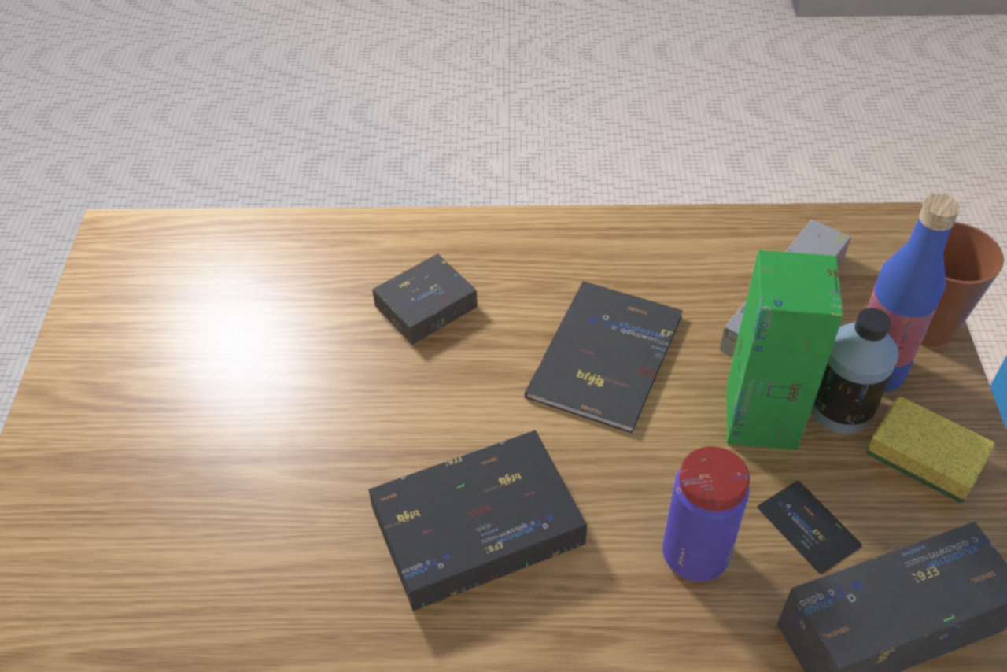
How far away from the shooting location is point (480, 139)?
2682 millimetres

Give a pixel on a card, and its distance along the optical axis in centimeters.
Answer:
[809, 526], 99.3 centimeters

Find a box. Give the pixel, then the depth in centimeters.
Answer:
(425, 298), 115.1 centimeters

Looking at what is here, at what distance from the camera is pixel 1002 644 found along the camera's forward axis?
916 millimetres

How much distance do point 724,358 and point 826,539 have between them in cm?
22.8

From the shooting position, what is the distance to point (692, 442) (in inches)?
41.66

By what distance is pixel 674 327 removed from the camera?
114.3 cm

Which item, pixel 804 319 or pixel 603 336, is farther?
pixel 603 336

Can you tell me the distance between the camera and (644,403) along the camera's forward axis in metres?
1.089

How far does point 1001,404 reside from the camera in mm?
1533

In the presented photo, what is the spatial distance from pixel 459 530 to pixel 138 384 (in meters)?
0.399

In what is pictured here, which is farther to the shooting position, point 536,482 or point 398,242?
point 398,242

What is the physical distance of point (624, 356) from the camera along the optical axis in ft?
3.670

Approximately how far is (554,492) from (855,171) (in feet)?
6.145

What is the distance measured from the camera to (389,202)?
2534 millimetres

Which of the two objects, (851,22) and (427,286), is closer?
(427,286)

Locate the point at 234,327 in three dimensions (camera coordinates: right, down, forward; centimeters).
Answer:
(-29.5, -0.9, 116.6)

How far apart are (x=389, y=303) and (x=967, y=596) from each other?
2.052 ft

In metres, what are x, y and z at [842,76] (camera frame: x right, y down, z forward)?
(0.904, -0.690, 2.831)
